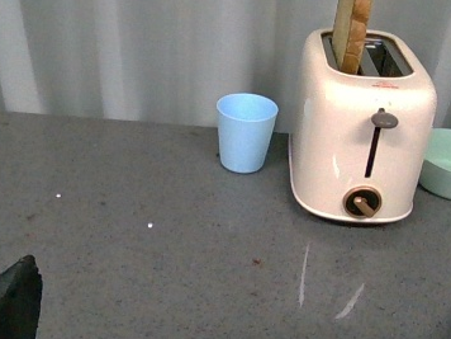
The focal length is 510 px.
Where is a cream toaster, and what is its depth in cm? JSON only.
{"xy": [362, 128], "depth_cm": 49.0}
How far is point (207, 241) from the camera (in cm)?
53.4
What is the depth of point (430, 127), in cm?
49.8
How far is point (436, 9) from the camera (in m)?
0.641
